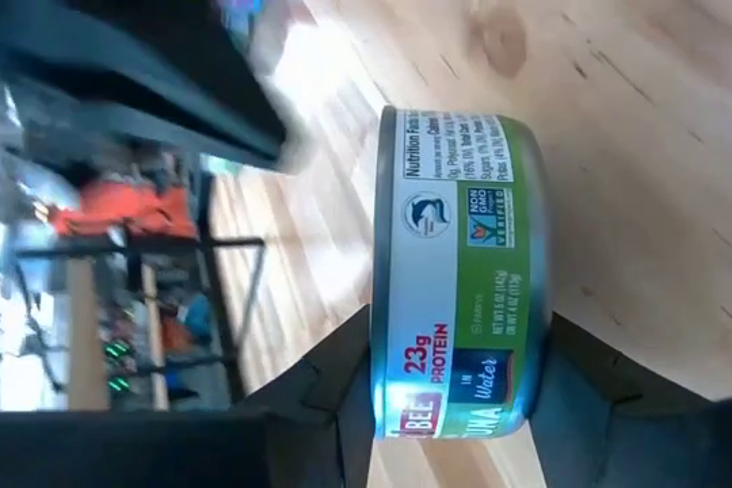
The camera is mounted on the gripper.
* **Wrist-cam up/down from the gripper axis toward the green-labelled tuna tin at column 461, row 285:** up
